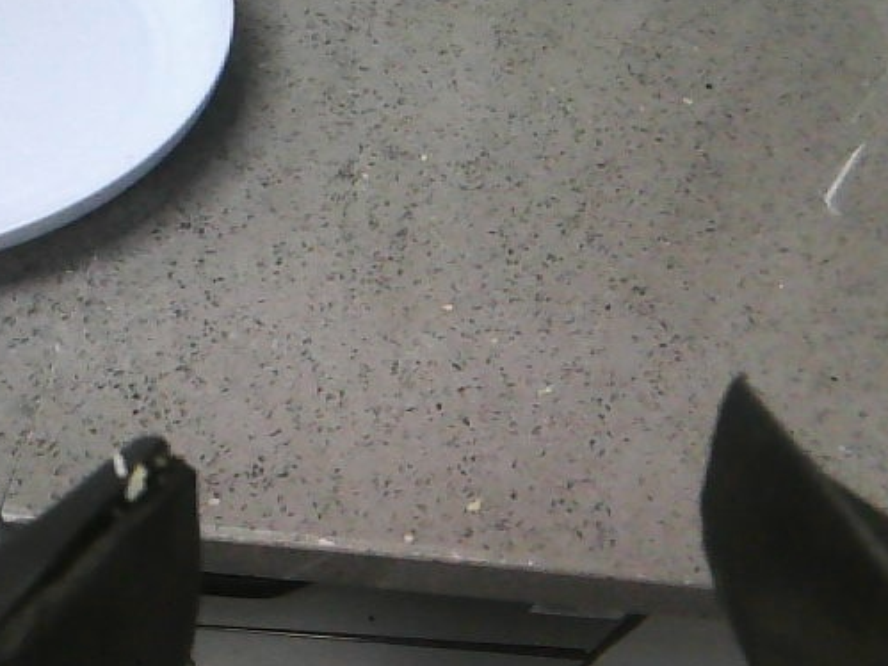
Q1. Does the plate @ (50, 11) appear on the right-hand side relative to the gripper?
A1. no

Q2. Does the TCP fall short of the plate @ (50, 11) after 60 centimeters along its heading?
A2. no

